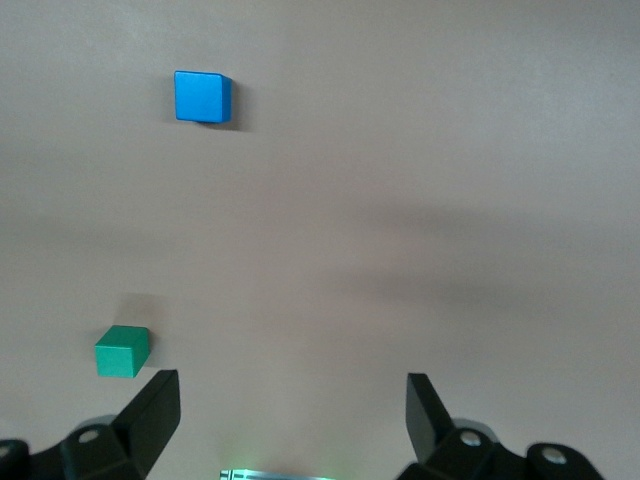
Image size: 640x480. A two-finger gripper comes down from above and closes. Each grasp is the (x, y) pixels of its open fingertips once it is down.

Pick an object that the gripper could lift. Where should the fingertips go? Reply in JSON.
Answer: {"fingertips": [[205, 62], [207, 131]]}

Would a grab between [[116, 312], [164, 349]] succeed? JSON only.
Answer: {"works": false, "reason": "slips"}

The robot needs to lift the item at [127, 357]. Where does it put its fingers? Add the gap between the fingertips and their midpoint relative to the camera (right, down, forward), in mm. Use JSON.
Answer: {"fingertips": [[101, 329], [151, 363]], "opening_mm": 82, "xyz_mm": [-272, 146, 535]}

